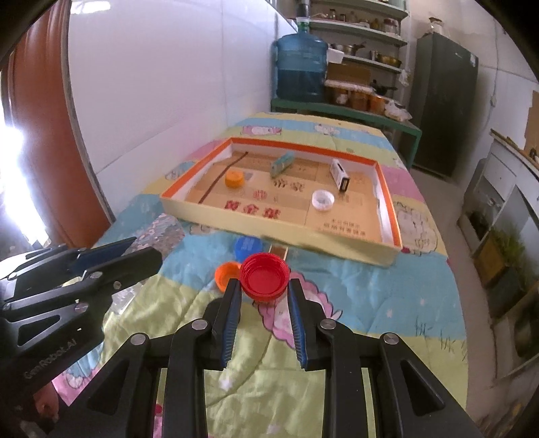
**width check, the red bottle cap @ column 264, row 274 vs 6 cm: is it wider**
no

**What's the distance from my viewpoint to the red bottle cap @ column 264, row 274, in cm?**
The camera is 12.8 cm from the red bottle cap @ column 264, row 274.

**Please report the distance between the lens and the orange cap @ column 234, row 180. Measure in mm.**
The camera is 299 mm from the orange cap @ column 234, row 180.

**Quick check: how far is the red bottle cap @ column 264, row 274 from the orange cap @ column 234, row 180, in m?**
About 0.204 m.

